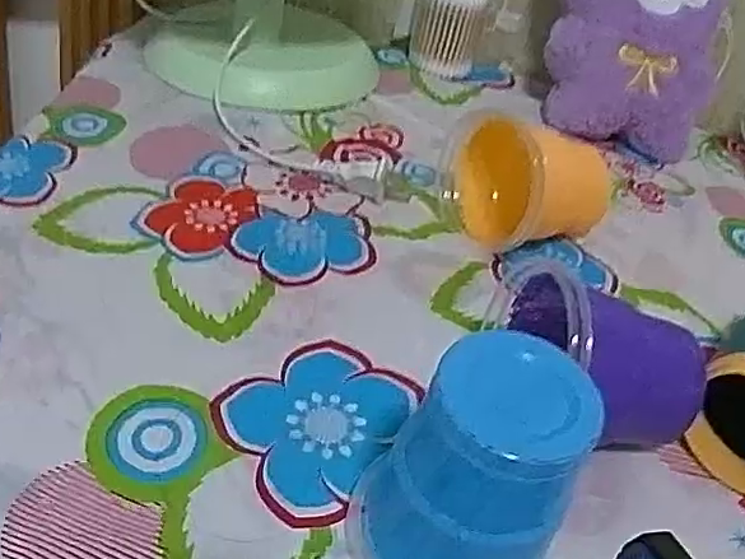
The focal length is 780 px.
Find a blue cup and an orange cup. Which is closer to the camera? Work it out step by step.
Blue cup: pixel (460, 507), depth ≈ 22.0 cm
Orange cup: pixel (524, 180), depth ≈ 38.7 cm
Compare the depths: 22.0 < 38.7
Closer: blue cup
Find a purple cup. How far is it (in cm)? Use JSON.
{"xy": [643, 364], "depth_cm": 26.8}
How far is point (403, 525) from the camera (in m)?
0.24
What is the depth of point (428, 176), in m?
0.47
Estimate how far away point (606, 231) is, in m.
0.45
